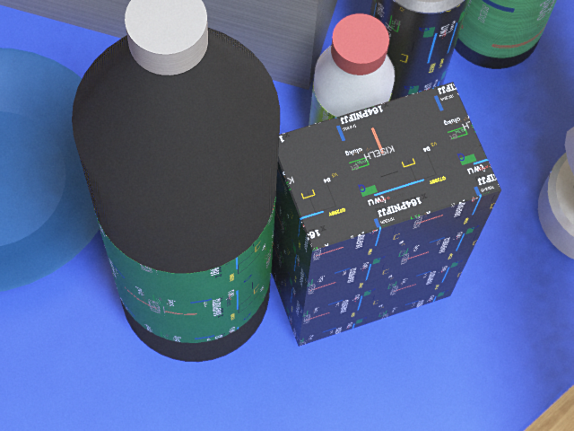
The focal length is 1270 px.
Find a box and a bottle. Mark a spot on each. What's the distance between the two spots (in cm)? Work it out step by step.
Box: at (378, 211), depth ≈ 59.8 cm
Bottle: at (182, 177), depth ≈ 50.9 cm
Offset in the image plane ≈ 8.6 cm
Depth offset = 59.8 − 50.9 = 8.9 cm
Straight-line distance = √(offset in the image plane² + depth offset²) = √(8.6² + 8.9²) = 12.4 cm
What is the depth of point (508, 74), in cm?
81.2
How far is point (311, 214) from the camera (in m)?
0.597
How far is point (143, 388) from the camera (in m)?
0.728
